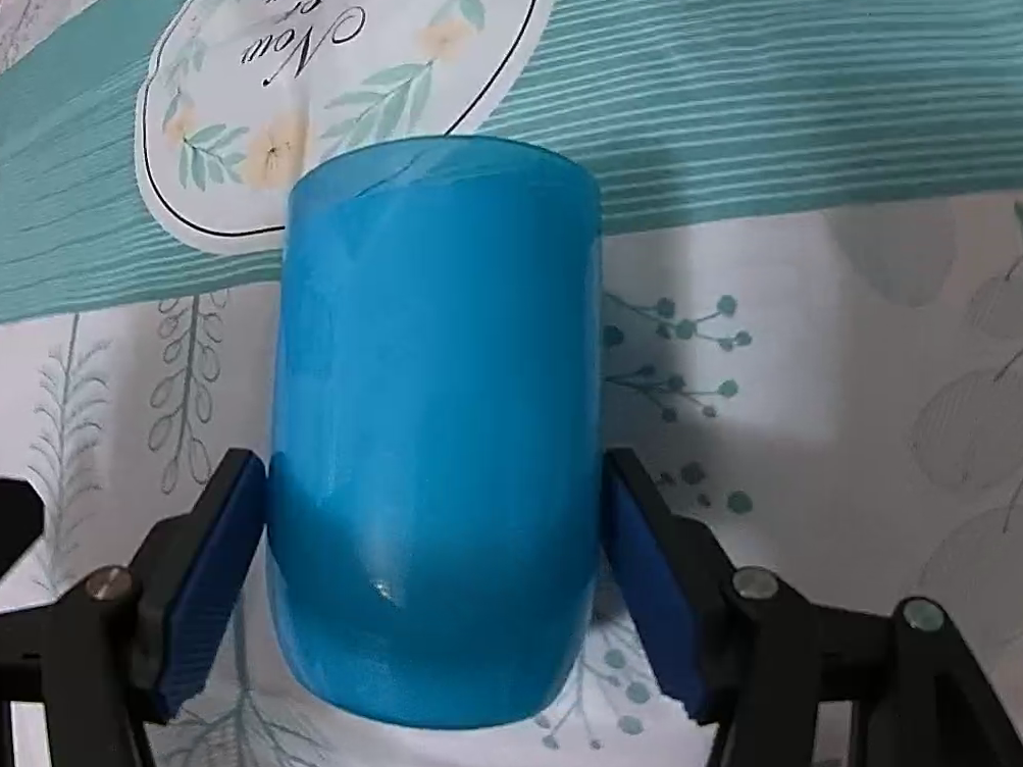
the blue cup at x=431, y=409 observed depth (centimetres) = 9.4
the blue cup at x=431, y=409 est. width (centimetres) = 5.8
